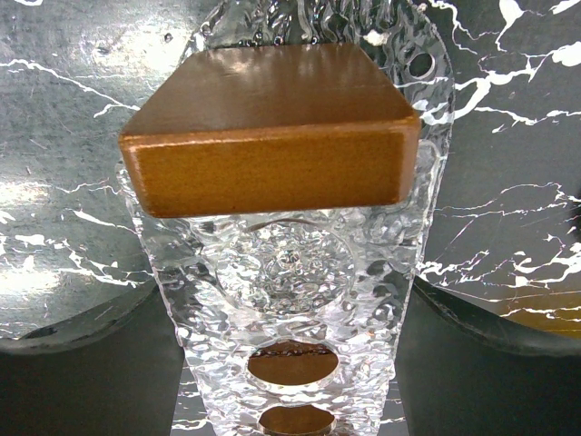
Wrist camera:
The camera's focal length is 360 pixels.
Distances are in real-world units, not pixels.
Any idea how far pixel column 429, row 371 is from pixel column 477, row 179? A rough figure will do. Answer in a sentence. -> The real-world distance between pixel column 429, row 371 and pixel column 477, row 179 is approximately 11 cm.
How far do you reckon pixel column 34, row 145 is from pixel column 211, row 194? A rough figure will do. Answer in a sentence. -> A straight line from pixel column 34, row 145 to pixel column 211, row 194 would be 13 cm long.
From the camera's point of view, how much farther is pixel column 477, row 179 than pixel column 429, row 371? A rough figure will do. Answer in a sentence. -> Pixel column 477, row 179 is farther from the camera than pixel column 429, row 371 by 7 cm.
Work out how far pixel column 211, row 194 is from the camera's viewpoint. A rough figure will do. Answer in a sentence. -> Pixel column 211, row 194 appears at a camera distance of 7 cm.
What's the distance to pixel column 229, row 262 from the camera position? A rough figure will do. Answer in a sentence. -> Measured from the camera, pixel column 229, row 262 is 10 cm away.
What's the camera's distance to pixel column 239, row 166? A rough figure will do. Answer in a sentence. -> The camera's distance to pixel column 239, row 166 comes out to 7 cm.
